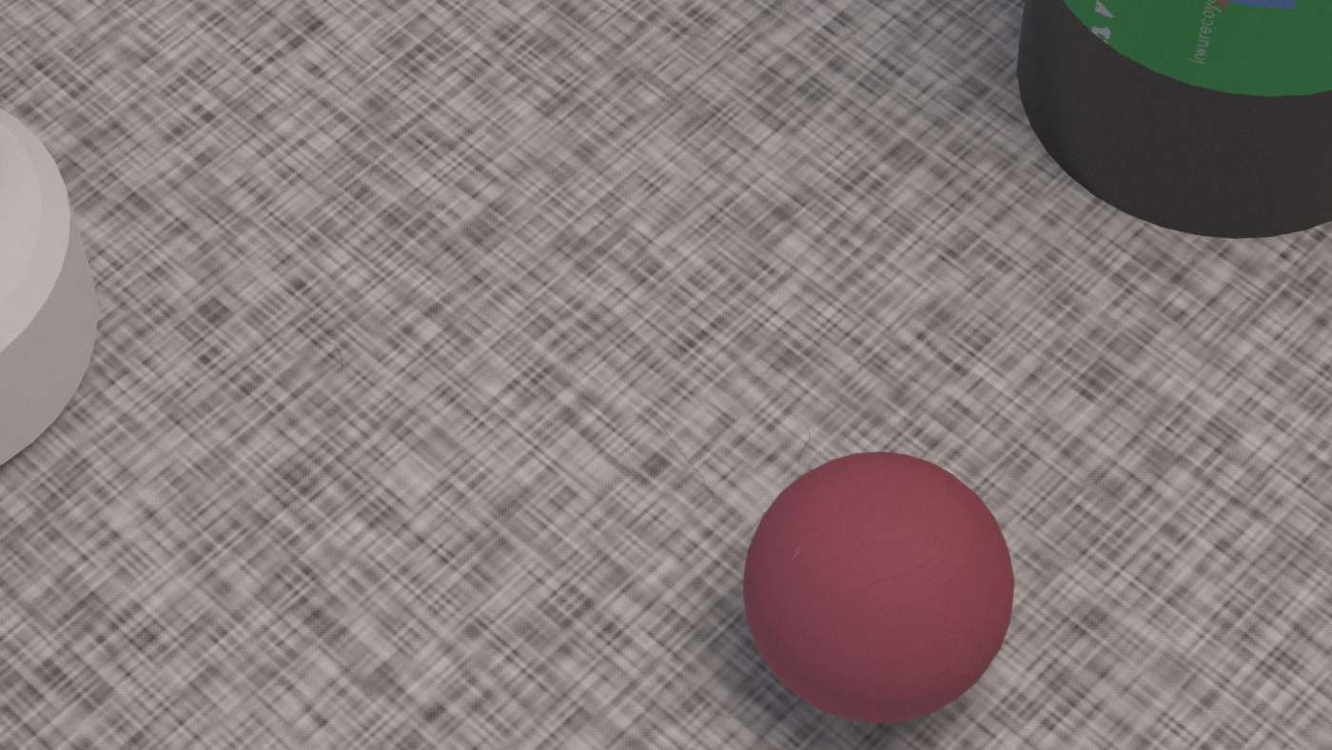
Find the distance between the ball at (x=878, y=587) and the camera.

Approx. 17 in.

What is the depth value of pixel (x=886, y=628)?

Approx. 17 in.

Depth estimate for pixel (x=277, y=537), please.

Approx. 19 in.

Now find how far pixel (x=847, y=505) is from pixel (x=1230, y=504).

Approx. 3 in.

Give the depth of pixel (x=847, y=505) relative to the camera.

Approx. 18 in.

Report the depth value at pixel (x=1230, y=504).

Approx. 20 in.

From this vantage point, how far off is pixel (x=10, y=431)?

Approx. 19 in.

